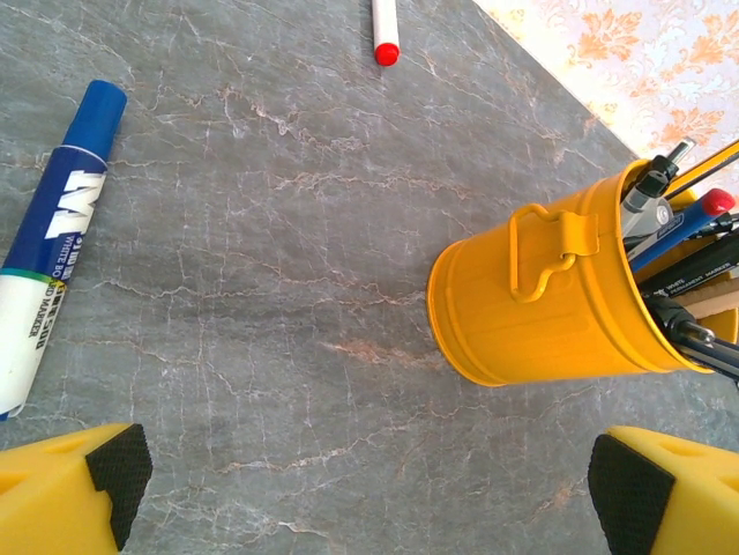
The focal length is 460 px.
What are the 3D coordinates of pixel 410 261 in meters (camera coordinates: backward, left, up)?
(-0.262, -0.027, 0.010)

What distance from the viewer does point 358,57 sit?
28.1 centimetres

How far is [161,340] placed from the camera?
0.18 meters

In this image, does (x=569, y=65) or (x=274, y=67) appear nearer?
(x=274, y=67)

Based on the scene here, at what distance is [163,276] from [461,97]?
245mm

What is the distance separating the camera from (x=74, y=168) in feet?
0.54

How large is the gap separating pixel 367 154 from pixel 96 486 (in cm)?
22.1

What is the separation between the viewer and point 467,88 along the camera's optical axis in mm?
334

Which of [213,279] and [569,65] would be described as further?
[569,65]

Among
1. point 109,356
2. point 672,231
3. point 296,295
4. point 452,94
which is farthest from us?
point 452,94

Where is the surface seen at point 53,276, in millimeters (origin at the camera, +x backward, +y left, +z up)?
(-153, 105, 1)

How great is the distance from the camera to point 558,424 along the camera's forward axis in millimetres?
295

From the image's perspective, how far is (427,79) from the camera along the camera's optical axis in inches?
12.27

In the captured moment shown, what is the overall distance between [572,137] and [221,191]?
0.33m

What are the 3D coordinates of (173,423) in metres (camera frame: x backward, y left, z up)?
(-0.177, 0.074, -0.057)

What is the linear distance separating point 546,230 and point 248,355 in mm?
140

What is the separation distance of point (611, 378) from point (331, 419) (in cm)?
23.8

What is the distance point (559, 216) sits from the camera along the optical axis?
0.609ft

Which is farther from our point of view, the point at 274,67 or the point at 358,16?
the point at 358,16

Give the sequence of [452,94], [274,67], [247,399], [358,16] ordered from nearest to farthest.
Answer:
[247,399], [274,67], [358,16], [452,94]

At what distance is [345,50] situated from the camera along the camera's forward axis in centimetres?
27.7

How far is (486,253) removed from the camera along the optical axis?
230 mm

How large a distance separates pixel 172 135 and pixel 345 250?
0.10 metres
